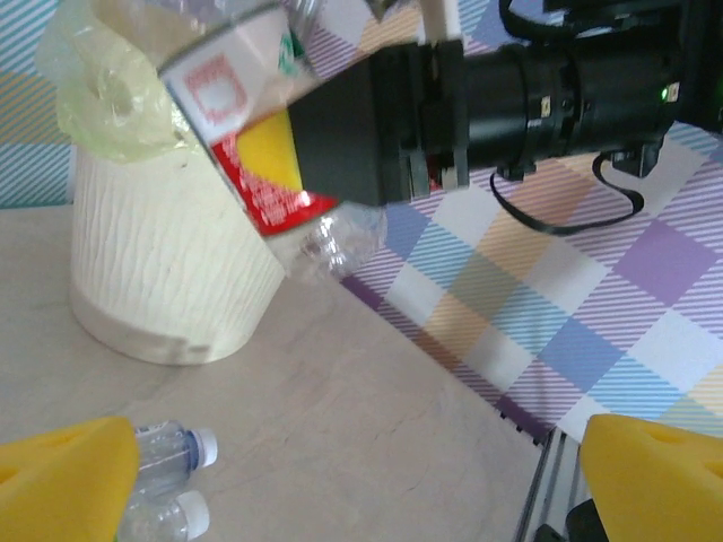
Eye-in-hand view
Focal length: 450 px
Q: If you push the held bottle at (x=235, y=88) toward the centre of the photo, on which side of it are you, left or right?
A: Left
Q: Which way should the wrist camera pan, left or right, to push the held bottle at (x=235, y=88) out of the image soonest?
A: Right
